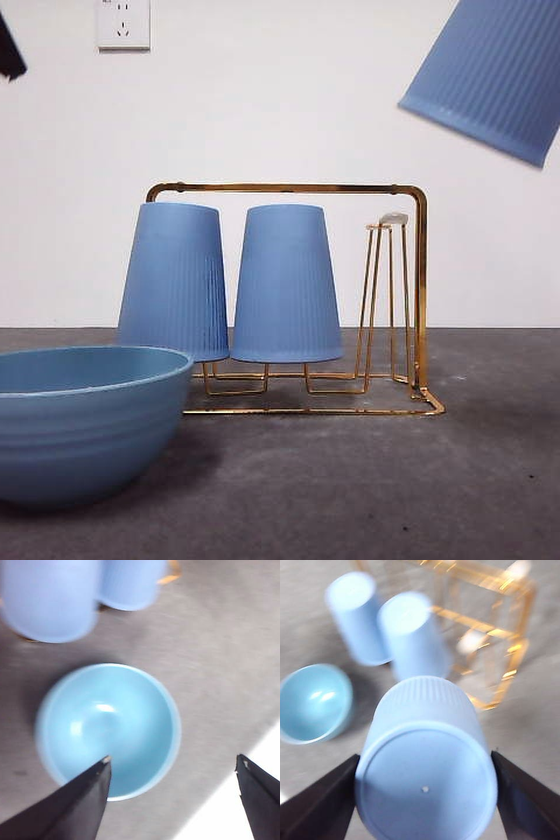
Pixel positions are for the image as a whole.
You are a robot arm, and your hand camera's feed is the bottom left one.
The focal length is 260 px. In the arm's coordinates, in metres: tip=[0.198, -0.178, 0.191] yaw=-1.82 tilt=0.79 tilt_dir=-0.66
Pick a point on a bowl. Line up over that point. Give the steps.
Bowl: pixel (108, 729)
Going straight down, the gripper lands at: (118, 781)
Error right in the image ~ -0.011 m
Error up in the image ~ 0.054 m
Image right, in the arm's axes = (cos(yaw), sin(yaw)) = (cos(-1.82), sin(-1.82)) = (-0.247, -0.969)
Image up, in the arm's axes = (-sin(yaw), cos(yaw)) = (0.969, -0.247)
Move = error right * image right + error up * image up = -0.011 * (-0.247, -0.969) + 0.054 * (0.969, -0.247) = (0.055, -0.003) m
Target = tip + move = (0.198, -0.178) + (0.055, -0.003) = (0.253, -0.181) m
Length of the move = sqrt(0.055**2 + (-0.003)**2) = 0.055 m
Lined up to begin with (within 0.02 m)? 0.055 >= 0.02, so no
